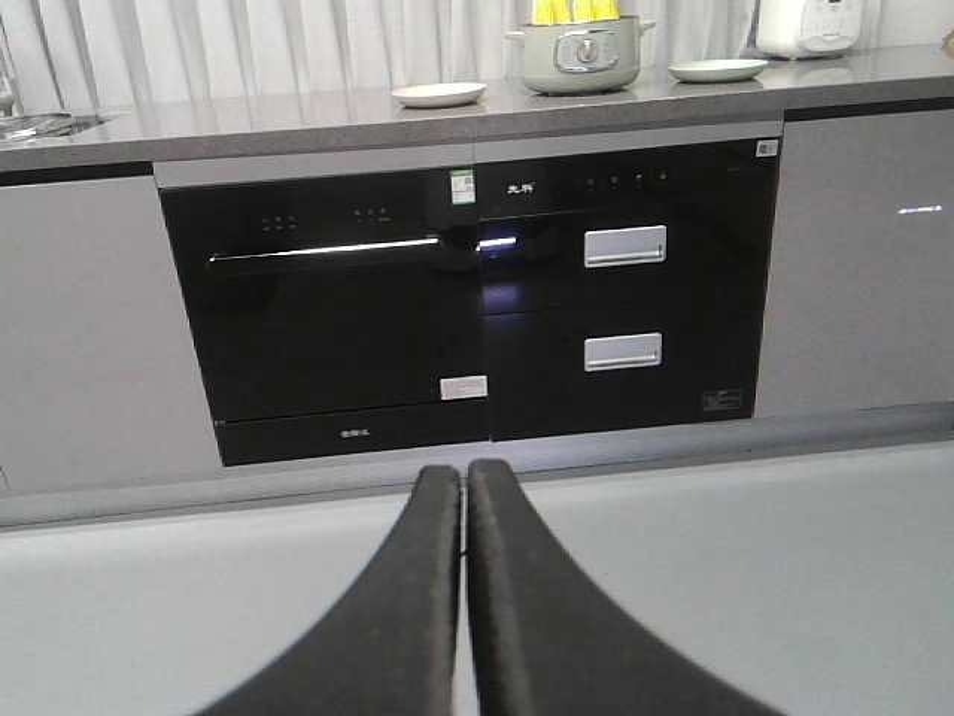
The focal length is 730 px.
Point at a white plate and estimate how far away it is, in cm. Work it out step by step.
Position in the image: (452, 93)
Edges: (394, 97), (482, 93)
Size in pixels = sqrt((482 - 394)^2 + (97 - 93)^2) = 88 px
Actual size ≈ 17.4 cm
Depth = focal length * actual size / size in pixels = 730 * 17.4 / 88 = 144.3 cm
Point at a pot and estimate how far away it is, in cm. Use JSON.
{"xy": [571, 58], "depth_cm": 141.0}
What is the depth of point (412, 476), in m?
1.665
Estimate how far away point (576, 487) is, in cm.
162.7
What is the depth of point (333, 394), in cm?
155.2
